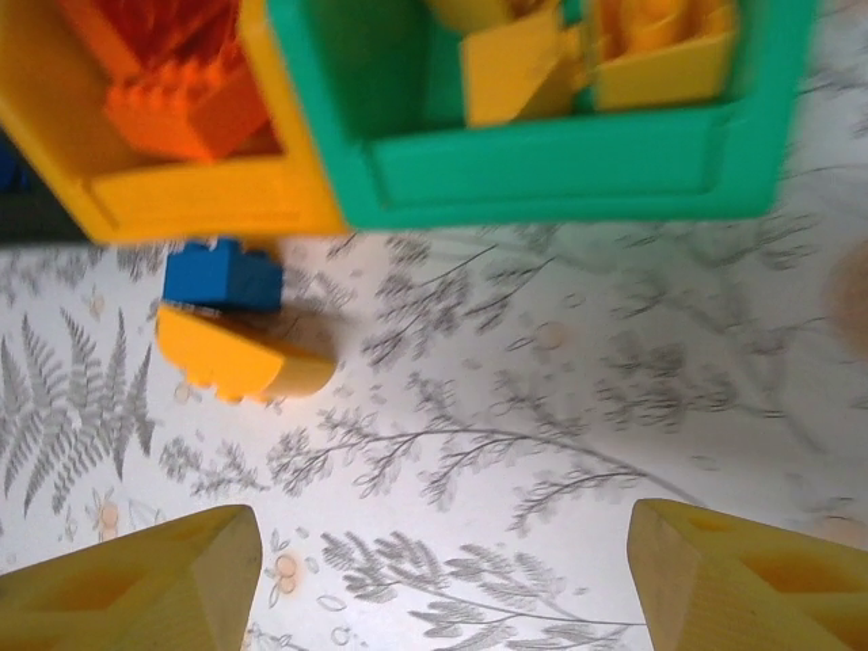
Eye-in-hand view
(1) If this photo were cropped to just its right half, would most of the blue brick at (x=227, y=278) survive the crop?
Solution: no
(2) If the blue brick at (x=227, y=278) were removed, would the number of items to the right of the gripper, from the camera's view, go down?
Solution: no
